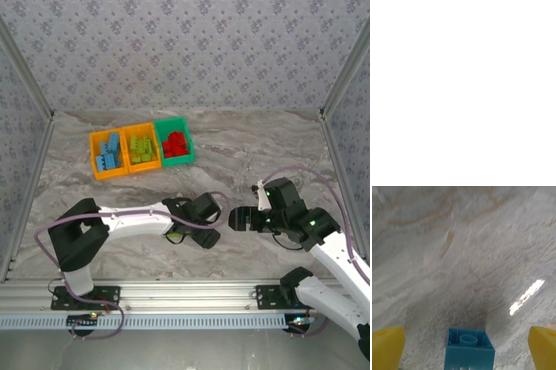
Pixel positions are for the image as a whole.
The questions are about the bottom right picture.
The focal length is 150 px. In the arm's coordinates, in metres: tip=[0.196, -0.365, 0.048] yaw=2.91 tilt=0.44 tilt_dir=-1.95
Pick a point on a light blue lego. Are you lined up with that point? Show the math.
Light blue lego: at (469, 349)
Going straight down, the gripper lands at: (463, 319)
Offset right in the picture ~ 0.003 m
Offset up in the picture ~ -0.011 m
Picture right, in the arm's axes = (cos(yaw), sin(yaw)) = (cos(2.91), sin(2.91)) = (-0.973, 0.230)
Picture up, in the arm's axes = (-sin(yaw), cos(yaw)) = (-0.230, -0.973)
Move = offset right * picture right + offset up * picture up = 0.003 * (-0.973, 0.230) + (-0.011) * (-0.230, -0.973) = (0.000, 0.011) m
Goal = tip + move = (0.196, -0.365) + (0.000, 0.011) = (0.196, -0.354) m
Distance to move = sqrt(0.000**2 + 0.011**2) = 0.011 m
Lined up (within 0.02 m)? 0.011 < 0.02, so yes
